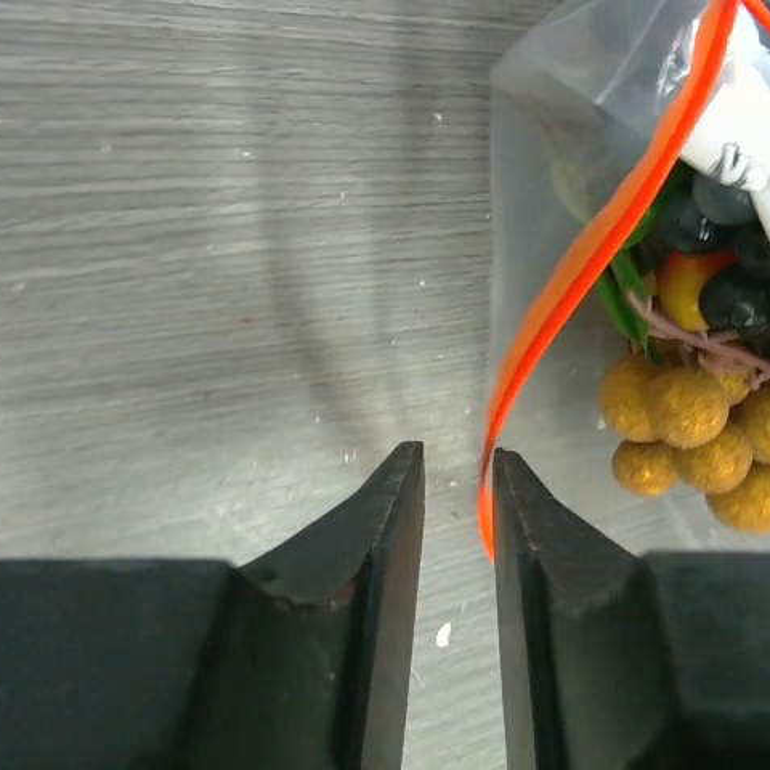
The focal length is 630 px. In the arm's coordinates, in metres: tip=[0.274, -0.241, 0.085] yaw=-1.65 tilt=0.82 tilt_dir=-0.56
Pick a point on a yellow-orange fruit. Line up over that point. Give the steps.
Yellow-orange fruit: pixel (644, 466)
Going straight down, the gripper lands at: (365, 405)
Error right in the image ~ 0.071 m
Error up in the image ~ -0.014 m
Image right, in the arm's axes = (cos(yaw), sin(yaw)) = (cos(-1.65), sin(-1.65)) = (-0.079, -0.997)
Image up, in the arm's axes = (-sin(yaw), cos(yaw)) = (0.997, -0.079)
Move = error right * image right + error up * image up = 0.071 * (-0.079, -0.997) + (-0.014) * (0.997, -0.079) = (-0.020, -0.070) m
Goal = tip + move = (0.274, -0.241) + (-0.020, -0.070) = (0.254, -0.311) m
Distance to move = sqrt((-0.020)**2 + (-0.070)**2) = 0.073 m
Lined up already (within 0.02 m)? 0.073 >= 0.02, so no
